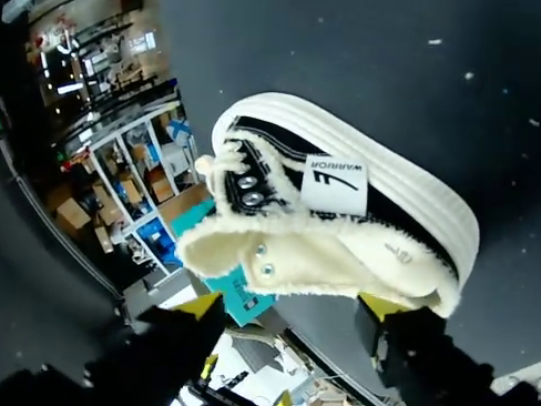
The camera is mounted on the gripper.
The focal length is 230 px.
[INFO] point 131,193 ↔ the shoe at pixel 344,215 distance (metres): 2.94
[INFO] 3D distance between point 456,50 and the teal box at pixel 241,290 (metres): 0.62
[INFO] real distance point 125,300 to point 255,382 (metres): 2.85
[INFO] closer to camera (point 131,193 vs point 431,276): point 431,276
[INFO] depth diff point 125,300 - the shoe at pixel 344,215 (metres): 3.45
